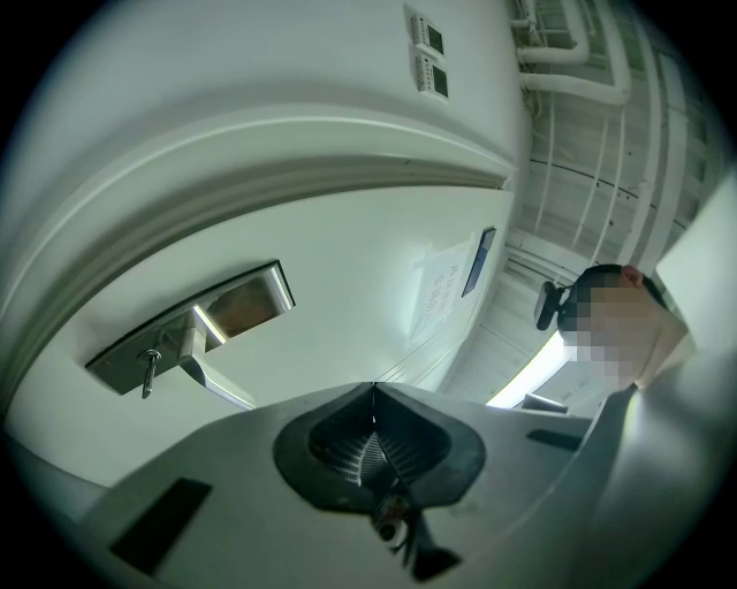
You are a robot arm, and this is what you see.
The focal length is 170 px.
Less than 20 inches between the lens and point x=265, y=326?
yes
What's the depth of point x=285, y=417 in this frame (inches)? Just the number.
2.5
Given point x=455, y=412 and point x=339, y=254, return the one closer to the camera.
point x=455, y=412
How far away from the viewer does point x=515, y=299 sit (inches)? Just the number.
30.9
how far point x=455, y=412 from point x=515, y=299
Use inches. Just the number.
41.0
